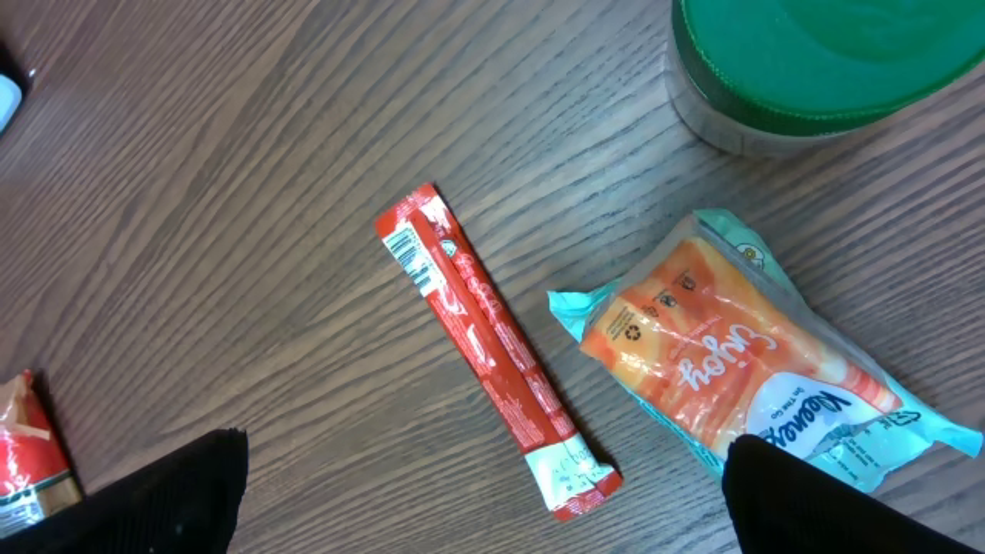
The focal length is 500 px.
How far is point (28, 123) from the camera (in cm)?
30.3
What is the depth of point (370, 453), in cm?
25.6
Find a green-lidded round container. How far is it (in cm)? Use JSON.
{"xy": [794, 70], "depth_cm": 10.5}
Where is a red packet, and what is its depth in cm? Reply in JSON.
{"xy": [419, 230], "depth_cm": 22.0}
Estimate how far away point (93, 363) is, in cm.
31.4
